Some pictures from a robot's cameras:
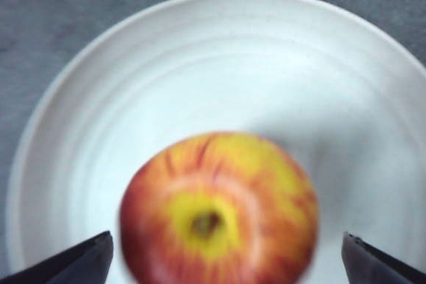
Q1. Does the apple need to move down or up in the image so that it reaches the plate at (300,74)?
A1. up

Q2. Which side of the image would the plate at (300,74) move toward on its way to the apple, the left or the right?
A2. left

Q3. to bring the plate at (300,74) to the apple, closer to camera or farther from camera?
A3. closer

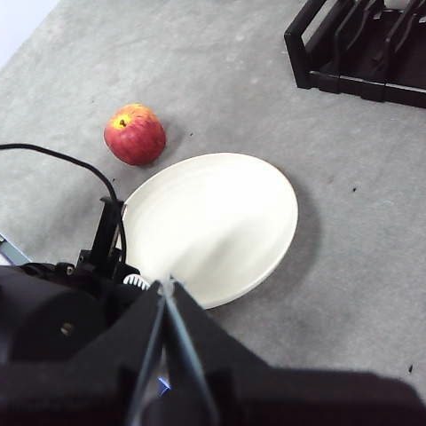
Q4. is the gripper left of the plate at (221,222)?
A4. yes

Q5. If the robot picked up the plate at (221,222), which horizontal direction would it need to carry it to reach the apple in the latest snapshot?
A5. left

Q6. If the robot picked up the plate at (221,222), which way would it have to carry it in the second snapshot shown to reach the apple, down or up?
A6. up

